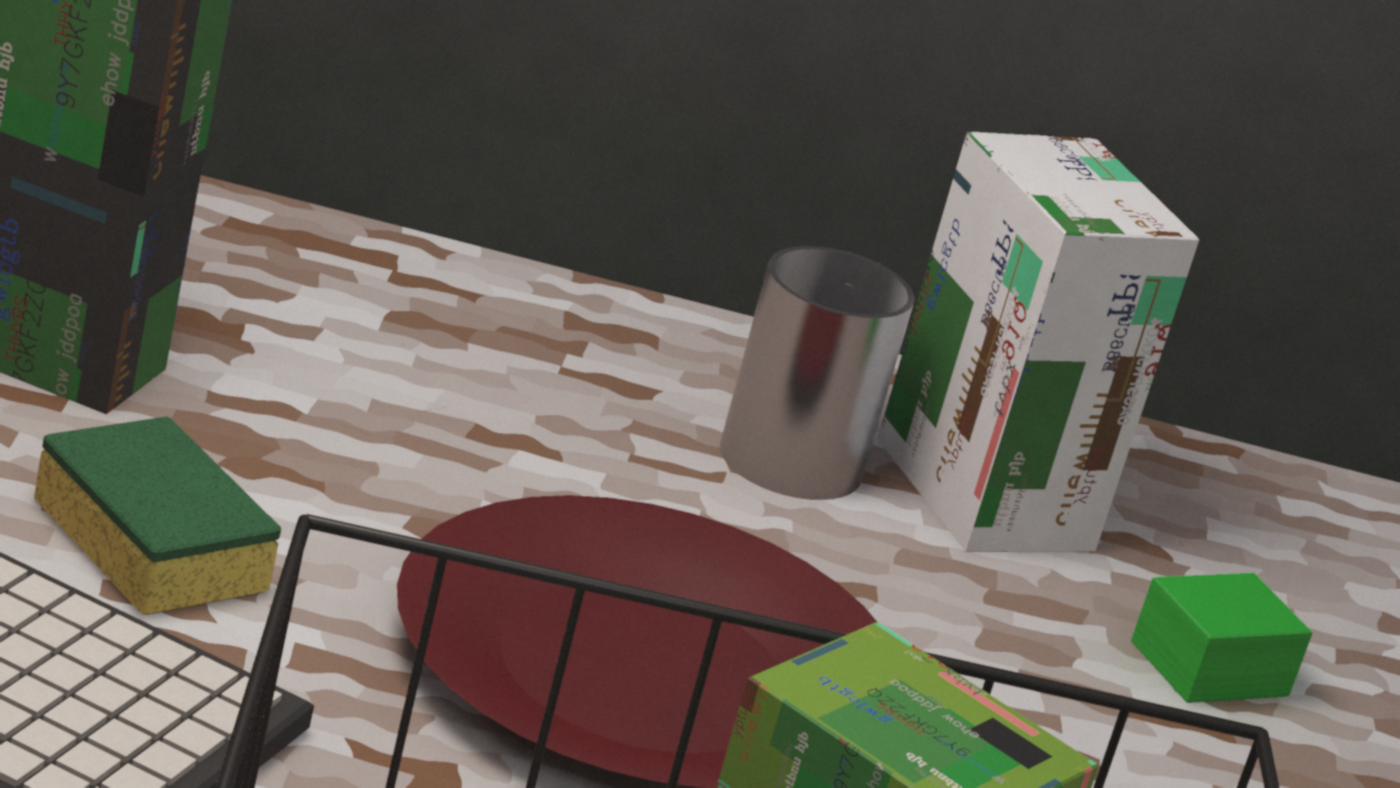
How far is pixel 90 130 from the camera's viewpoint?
1.354 meters

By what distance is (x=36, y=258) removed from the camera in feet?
4.546

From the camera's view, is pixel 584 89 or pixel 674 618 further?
pixel 584 89

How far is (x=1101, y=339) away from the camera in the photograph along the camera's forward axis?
1438mm

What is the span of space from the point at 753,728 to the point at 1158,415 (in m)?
0.847

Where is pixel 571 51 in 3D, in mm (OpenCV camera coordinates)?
(-68, -182, 1768)

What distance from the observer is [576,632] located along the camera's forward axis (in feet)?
4.365

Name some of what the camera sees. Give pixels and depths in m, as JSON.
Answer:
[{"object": "plate", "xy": [614, 638], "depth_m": 1.333}, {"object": "block", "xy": [1221, 637], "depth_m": 1.388}]

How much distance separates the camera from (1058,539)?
4.884ft

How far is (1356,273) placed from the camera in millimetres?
1779

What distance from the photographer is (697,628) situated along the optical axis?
1.355 meters

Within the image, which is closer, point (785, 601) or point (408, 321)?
point (785, 601)

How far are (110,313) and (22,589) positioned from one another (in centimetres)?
17.7

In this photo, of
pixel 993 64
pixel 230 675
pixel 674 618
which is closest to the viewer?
pixel 230 675

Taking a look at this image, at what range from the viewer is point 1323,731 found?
1.407 metres

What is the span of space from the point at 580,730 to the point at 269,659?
257 millimetres

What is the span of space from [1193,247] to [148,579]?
0.472m

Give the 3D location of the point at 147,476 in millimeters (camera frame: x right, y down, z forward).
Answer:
(-217, 32, 1307)
